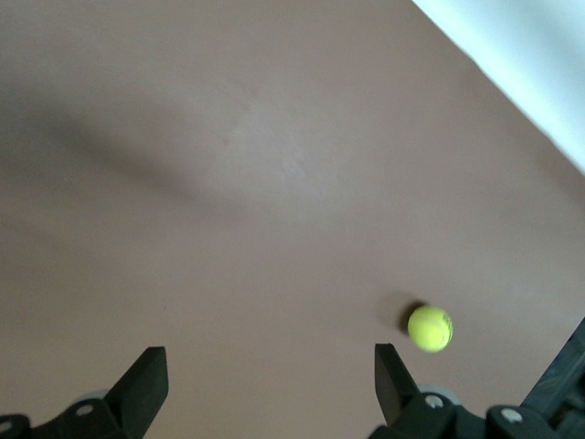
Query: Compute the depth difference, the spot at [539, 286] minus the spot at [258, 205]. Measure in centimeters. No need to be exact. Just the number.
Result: 17
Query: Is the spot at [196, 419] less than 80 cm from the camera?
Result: yes
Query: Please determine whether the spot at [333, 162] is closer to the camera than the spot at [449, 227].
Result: yes
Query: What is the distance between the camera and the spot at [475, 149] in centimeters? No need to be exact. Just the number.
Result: 53
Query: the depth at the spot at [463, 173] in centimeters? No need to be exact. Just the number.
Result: 53
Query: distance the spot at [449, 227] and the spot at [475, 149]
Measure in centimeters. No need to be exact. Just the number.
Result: 12
